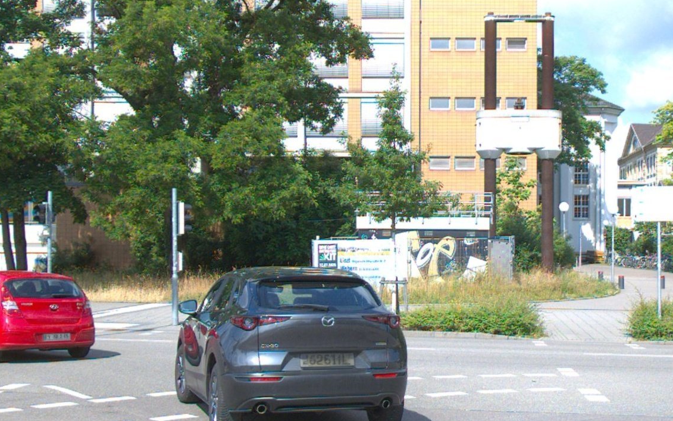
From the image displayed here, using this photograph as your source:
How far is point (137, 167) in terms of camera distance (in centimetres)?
3413

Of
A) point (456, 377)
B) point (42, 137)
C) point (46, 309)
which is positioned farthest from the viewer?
point (42, 137)

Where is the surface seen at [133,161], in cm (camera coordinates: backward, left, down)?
(-3437, 700, -160)

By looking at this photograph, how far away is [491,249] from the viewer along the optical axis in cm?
3426

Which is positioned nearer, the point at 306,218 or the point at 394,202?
the point at 394,202

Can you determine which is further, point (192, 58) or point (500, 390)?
point (192, 58)

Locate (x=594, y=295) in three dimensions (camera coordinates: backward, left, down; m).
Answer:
(-32.57, -8.91, 2.78)

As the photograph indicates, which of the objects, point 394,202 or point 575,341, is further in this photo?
point 394,202

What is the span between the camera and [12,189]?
3444 cm

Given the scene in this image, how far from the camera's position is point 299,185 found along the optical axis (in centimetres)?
3620

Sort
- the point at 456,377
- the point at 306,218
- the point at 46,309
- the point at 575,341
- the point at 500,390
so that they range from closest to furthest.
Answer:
the point at 500,390, the point at 456,377, the point at 46,309, the point at 575,341, the point at 306,218

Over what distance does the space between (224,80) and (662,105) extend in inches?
1263

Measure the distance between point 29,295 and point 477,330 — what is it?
10.3m

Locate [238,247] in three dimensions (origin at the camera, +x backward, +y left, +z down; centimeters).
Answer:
(-4567, 453, 165)

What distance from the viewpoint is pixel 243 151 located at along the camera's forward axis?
35.3m

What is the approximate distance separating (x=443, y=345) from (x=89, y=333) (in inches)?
286

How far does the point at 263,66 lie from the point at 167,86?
155 inches

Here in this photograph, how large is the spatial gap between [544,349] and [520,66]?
4446 cm

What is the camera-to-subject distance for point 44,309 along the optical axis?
16.1 meters

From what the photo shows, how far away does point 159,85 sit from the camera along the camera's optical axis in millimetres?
34905

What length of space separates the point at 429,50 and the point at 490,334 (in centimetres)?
4167

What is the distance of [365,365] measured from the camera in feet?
27.8

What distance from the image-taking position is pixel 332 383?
8170mm
